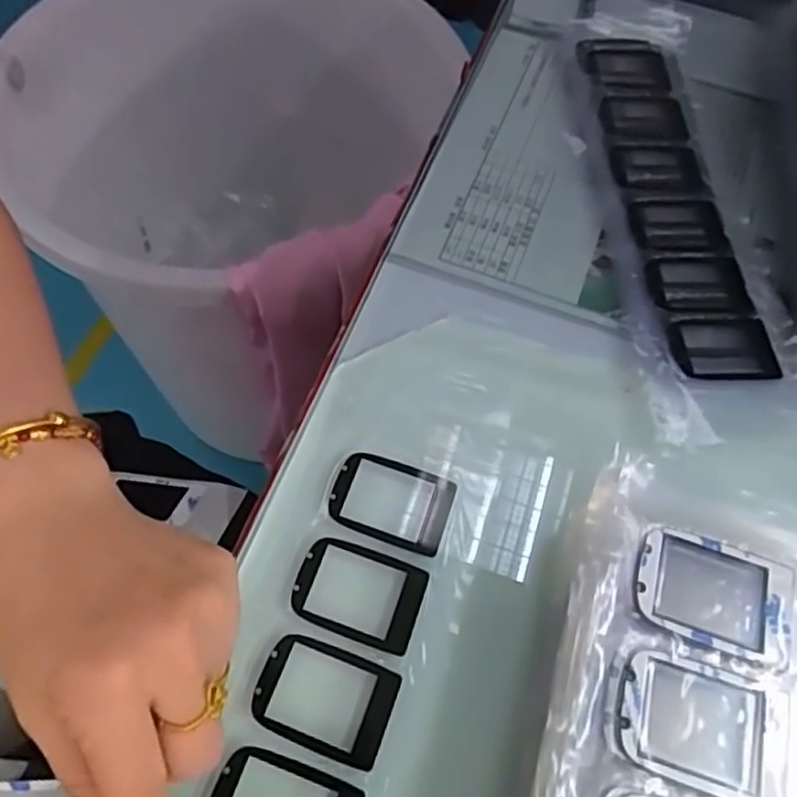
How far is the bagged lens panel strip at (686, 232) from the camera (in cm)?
38.4
